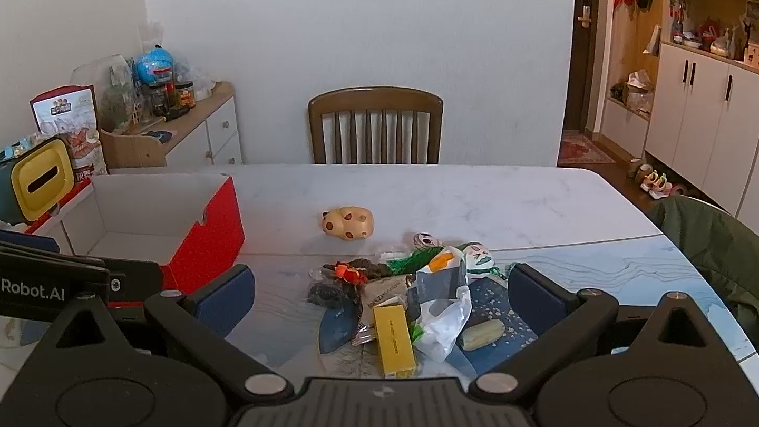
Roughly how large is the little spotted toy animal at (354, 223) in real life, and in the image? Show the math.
Real span ≈ 7.4 cm
Edge pixels: (322, 223), (373, 223)
Span in pixels = 373 - 322 = 51 px
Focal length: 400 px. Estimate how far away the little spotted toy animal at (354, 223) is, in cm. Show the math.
Distance from the camera = focal length · real span / span in pixels = 400 · 7.4 / 51 = 58.0 cm
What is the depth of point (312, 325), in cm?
41.9
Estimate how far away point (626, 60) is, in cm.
267.0
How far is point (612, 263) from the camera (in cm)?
49.5
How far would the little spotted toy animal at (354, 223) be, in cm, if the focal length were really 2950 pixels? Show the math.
Distance from the camera = focal length · real span / span in pixels = 2950 · 7.4 / 51 = 428.0 cm
